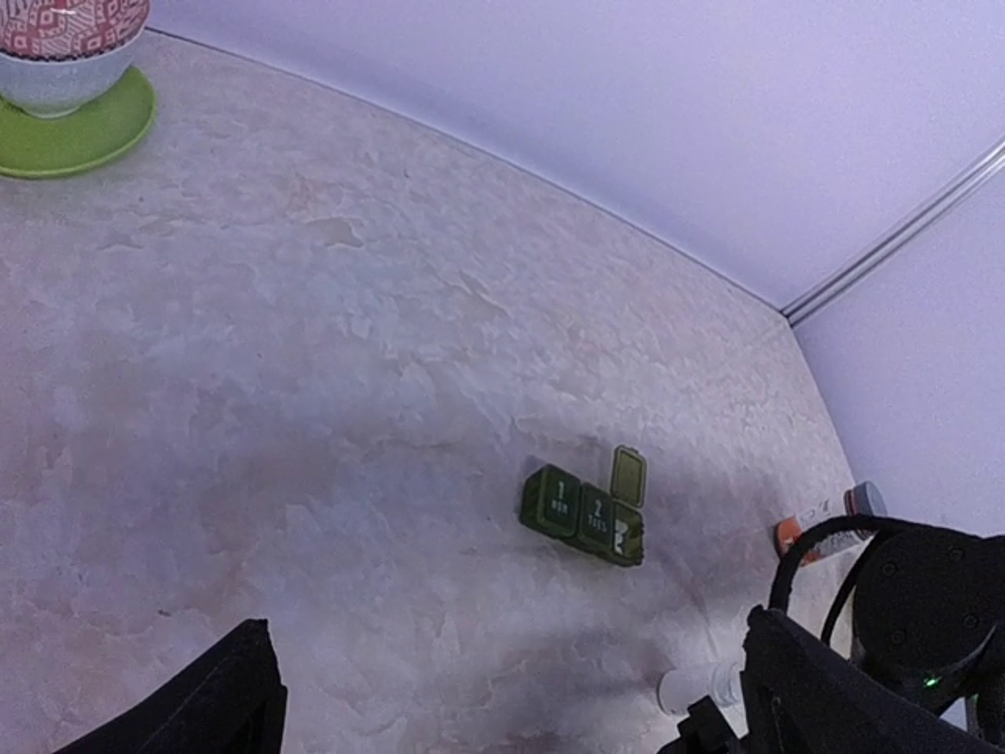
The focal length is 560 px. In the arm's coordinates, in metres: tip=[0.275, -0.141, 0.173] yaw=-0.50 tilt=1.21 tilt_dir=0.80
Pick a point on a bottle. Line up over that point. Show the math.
Bottle: at (713, 679)
Going straight down, the gripper lands at: (290, 693)
Gap right in the image ≈ 0.235 m
Gap up in the image ≈ 0.014 m
Image right, in the arm's axes = (cos(yaw), sin(yaw)) = (cos(-0.50), sin(-0.50)) = (0.878, -0.479)
Image up, in the arm's axes = (-sin(yaw), cos(yaw)) = (0.479, 0.878)
Move = gap right × image right + gap up × image up = 0.235 × (0.878, -0.479) + 0.014 × (0.479, 0.878) = (0.213, -0.100) m
Goal = tip + move = (0.275, -0.141) + (0.213, -0.100) = (0.488, -0.241) m
Distance to move = √(0.213² + (-0.100)²) = 0.235 m
Already lined up (within 0.02 m)? 0.235 ≥ 0.02, so no
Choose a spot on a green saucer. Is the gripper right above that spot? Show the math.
Green saucer: at (71, 145)
Going straight down, the gripper lands at: (290, 693)
Gap right in the image ≈ -0.225 m
Gap up in the image ≈ 0.259 m
Image right, in the arm's axes = (cos(yaw), sin(yaw)) = (cos(-0.50), sin(-0.50)) = (0.878, -0.479)
Image up, in the arm's axes = (-sin(yaw), cos(yaw)) = (0.479, 0.878)
Move = gap right × image right + gap up × image up = -0.225 × (0.878, -0.479) + 0.259 × (0.479, 0.878) = (-0.073, 0.335) m
Goal = tip + move = (0.275, -0.141) + (-0.073, 0.335) = (0.202, 0.194) m
Distance to move = √((-0.073)² + 0.335²) = 0.343 m
Lined up (within 0.02 m)? 0.343 ≥ 0.02, so no
